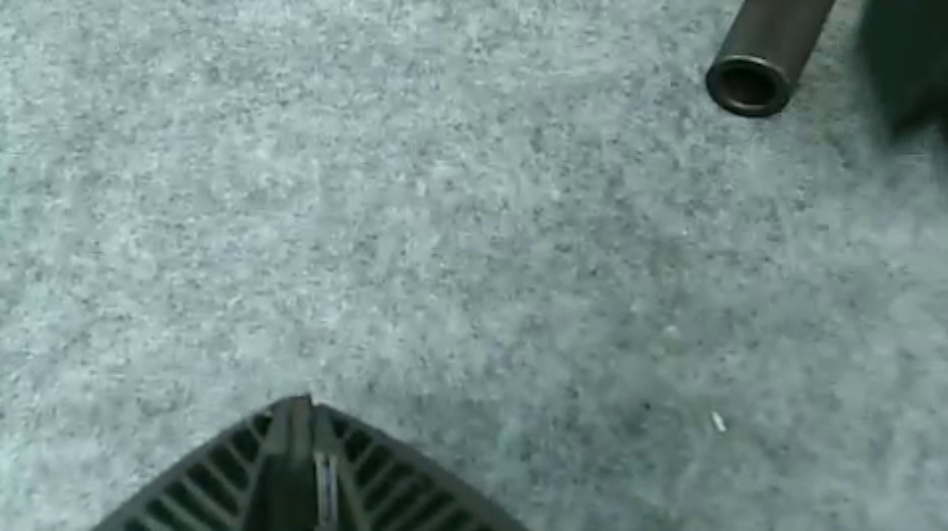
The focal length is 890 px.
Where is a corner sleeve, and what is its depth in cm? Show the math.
Position in the image: (770, 34)
Edges: (736, 17), (809, 53)
Span in the image = √((809 − 736)² + (53 − 17)²) = 81 px
Real span ≈ 1.7 cm
Depth = focal length × real span / span in the image = 890 × 1.7 / 81 = 18.7 cm
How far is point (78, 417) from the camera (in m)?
0.173
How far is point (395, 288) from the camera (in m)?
0.184
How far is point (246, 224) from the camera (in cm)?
19.0
